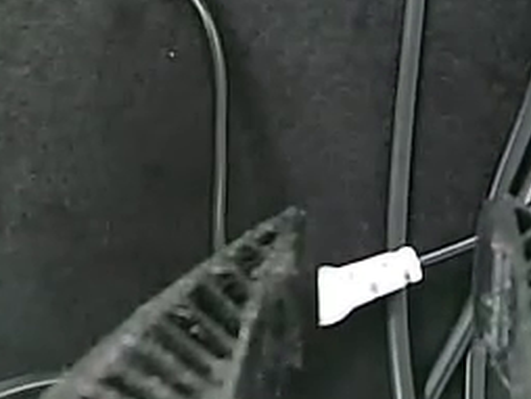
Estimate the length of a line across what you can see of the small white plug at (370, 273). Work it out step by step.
Actual size ≈ 2.2 cm
Edges: (317, 300), (415, 251)
Size in pixels = √((415 - 317)² + (300 - 251)²) = 110 px
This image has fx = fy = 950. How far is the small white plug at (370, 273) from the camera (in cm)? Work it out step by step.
Depth = focal length · actual size / size in pixels = 950 · 2.2 / 110 = 19.0 cm
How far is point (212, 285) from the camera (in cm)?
11.7
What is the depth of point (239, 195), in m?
0.207
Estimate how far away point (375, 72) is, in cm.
21.5
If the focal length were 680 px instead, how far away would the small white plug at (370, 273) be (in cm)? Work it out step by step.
Depth = focal length · actual size / size in pixels = 680 · 2.2 / 110 = 13.6 cm
